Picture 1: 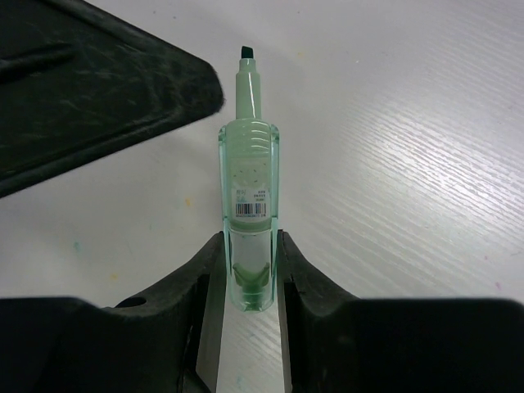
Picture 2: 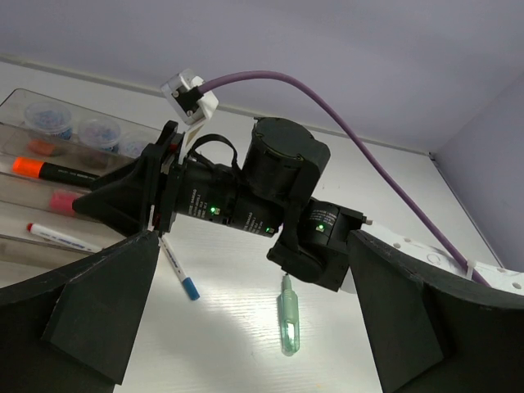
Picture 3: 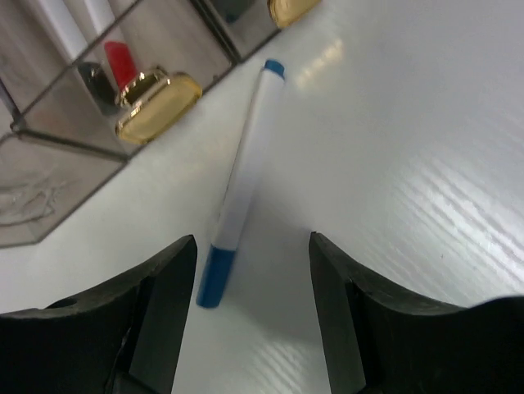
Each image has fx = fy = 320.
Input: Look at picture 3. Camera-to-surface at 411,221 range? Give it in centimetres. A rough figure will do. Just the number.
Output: 14
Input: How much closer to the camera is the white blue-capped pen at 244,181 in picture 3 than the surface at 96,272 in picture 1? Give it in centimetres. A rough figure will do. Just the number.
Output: 5
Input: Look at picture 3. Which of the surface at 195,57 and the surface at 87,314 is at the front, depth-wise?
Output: surface at 87,314
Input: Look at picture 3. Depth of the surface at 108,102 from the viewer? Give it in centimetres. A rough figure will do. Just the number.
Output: 13
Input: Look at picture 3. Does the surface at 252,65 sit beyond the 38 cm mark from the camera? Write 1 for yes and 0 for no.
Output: 0
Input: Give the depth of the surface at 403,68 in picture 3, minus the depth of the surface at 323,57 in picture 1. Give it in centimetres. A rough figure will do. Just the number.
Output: -5
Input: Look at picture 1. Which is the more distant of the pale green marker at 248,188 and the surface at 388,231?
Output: surface at 388,231
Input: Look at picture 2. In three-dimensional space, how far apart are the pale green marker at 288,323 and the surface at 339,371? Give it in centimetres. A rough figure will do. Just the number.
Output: 10
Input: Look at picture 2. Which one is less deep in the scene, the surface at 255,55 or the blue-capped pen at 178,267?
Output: blue-capped pen at 178,267
